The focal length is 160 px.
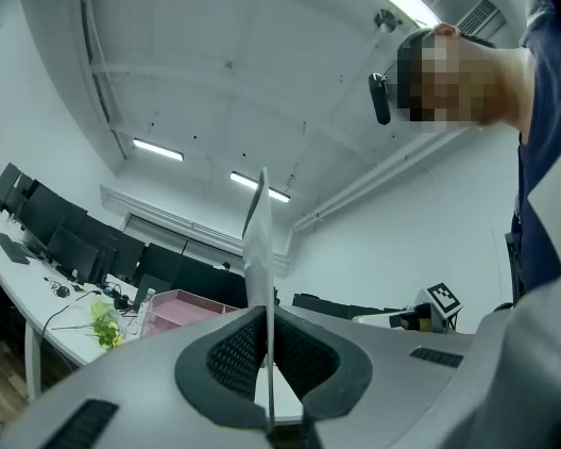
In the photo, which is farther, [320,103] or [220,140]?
[220,140]

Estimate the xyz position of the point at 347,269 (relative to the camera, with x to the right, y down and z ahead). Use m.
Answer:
(1.061, 0.697, 2.385)

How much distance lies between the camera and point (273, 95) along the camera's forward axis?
1773 mm

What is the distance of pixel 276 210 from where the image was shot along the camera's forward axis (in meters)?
4.04

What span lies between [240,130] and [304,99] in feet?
3.80

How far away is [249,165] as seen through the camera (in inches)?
122.20

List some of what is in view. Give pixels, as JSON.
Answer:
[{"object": "notebook", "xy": [258, 233]}, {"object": "organizer", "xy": [184, 309]}]

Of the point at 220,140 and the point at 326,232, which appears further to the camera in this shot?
the point at 326,232

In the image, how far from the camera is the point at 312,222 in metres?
3.90

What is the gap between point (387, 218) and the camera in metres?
2.07

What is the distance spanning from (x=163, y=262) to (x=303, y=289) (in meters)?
2.80

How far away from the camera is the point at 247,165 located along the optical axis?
3.10 meters

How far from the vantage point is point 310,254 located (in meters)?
3.47

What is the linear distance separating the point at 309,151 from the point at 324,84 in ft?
3.60

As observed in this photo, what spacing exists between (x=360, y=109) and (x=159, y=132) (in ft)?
11.52

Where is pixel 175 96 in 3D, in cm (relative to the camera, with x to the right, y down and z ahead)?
(-159.9, -207.0, 184.1)

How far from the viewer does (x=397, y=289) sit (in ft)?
5.12

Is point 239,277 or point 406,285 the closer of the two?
point 239,277
